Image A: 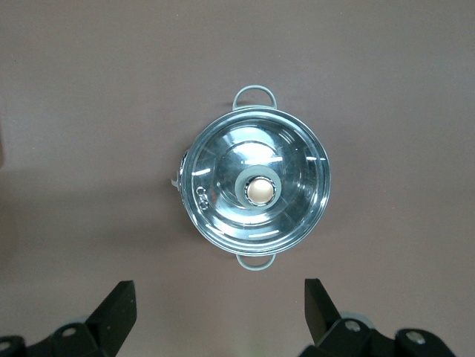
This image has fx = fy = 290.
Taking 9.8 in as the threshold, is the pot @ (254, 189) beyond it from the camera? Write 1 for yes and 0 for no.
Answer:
1
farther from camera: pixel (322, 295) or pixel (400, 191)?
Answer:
pixel (400, 191)
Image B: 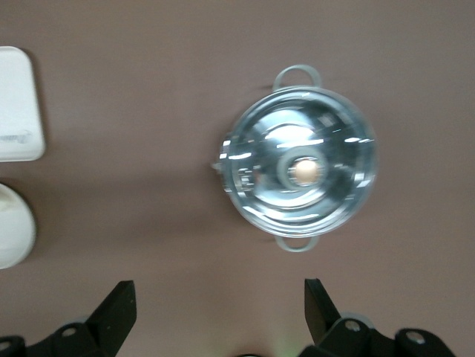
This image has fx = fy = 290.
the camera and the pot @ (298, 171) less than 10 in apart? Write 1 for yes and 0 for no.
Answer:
0
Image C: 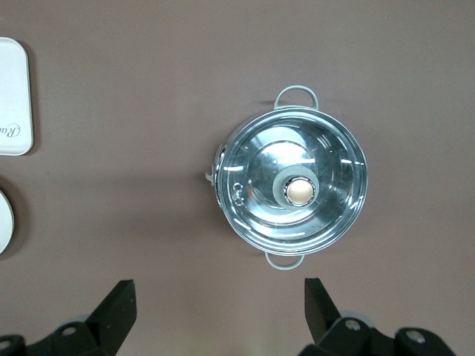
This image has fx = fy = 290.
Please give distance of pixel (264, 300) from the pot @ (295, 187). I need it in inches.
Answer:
13.4
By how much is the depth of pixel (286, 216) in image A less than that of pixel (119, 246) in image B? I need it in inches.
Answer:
3.9
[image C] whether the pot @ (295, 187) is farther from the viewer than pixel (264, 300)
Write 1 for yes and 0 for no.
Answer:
0
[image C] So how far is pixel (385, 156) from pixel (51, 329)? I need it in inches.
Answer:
32.1
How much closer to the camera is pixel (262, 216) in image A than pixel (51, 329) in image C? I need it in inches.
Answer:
3.6
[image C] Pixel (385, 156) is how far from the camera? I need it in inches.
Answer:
23.2
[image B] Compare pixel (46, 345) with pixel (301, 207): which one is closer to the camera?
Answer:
pixel (46, 345)
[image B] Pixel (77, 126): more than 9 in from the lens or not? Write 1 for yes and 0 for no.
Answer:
1
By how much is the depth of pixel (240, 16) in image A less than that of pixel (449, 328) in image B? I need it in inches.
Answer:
4.2
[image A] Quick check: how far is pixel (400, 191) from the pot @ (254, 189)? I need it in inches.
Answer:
15.1
